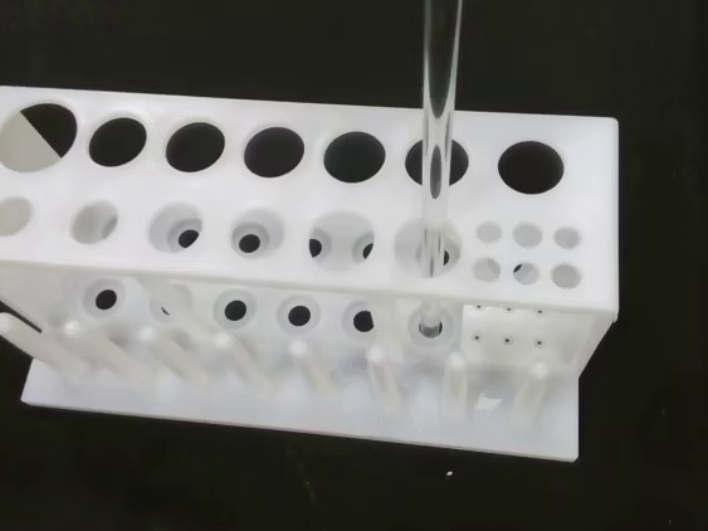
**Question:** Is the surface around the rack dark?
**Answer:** Yes, it's very dark, nearly black.

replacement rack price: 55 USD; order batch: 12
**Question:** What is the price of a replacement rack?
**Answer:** 55 USD

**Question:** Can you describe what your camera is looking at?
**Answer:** A white plastic rack with round holes on top and a row of pegs along its base stands on a very dark surface. A clear, slender tube is upright in one of the holes on the right side. The rack's left end runs out of view.

**Question:** So how far away from us is the point at (82, 245) in this picture (m)? Leave out the unit.
**Answer:** 0.265

**Question:** What depth does the camera see the point at (81, 28) at (m)? Leave out the unit.
**Answer:** 0.416

**Question:** Is the separation between the white test tube rack near (296, 287) and the camera under 0.58 meters?
**Answer:** Yep.

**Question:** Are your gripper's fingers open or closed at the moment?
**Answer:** Can't tell; no gripper is in view.

**Question:** ok so the point at (194, 312) and the point at (698, 141), which one is further away from the camera in this shot
**Answer:** point at (698, 141)

